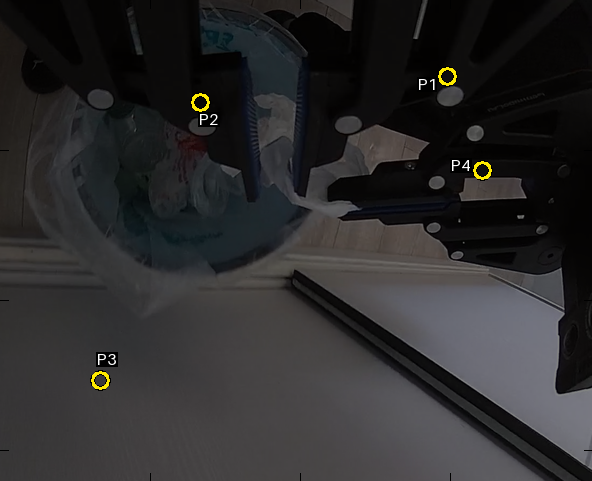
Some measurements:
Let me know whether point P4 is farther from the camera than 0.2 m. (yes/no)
No
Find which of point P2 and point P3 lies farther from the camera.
Point P3, by depth.
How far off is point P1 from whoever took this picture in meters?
0.06 m.
